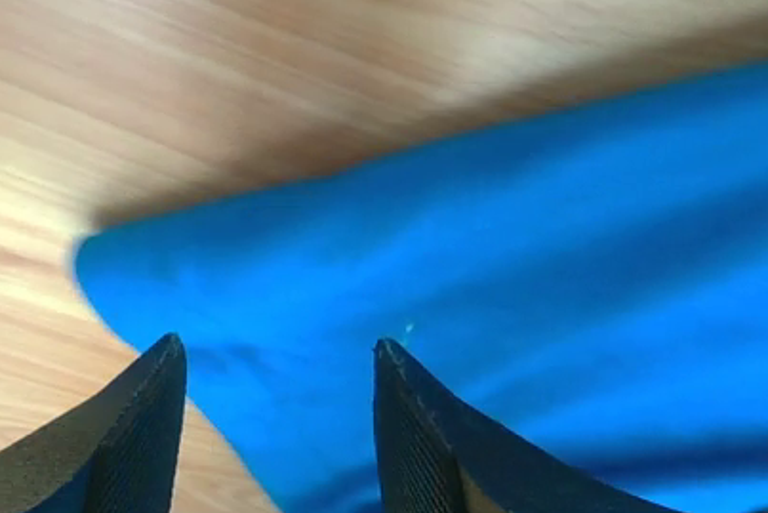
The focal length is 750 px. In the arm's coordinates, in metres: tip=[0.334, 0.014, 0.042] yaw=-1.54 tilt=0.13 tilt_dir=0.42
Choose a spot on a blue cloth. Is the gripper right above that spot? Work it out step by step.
Blue cloth: at (637, 275)
Spot straight below the gripper: (283, 289)
Gap right in the picture ~ 0.078 m
Gap up in the picture ~ 0.004 m
Picture right, in the arm's axes = (cos(yaw), sin(yaw)) = (cos(-1.54), sin(-1.54)) = (0.031, -1.000)
Picture up, in the arm's axes = (-sin(yaw), cos(yaw)) = (1.000, 0.031)
Move = gap right * picture right + gap up * picture up = 0.078 * (0.031, -1.000) + 0.004 * (1.000, 0.031) = (0.006, -0.078) m
New position = tip + move = (0.334, 0.014) + (0.006, -0.078) = (0.340, -0.064) m
Length of the move = sqrt(0.006**2 + (-0.078)**2) = 0.078 m
Lined up (within 0.02 m)? 0.078 >= 0.02, so no
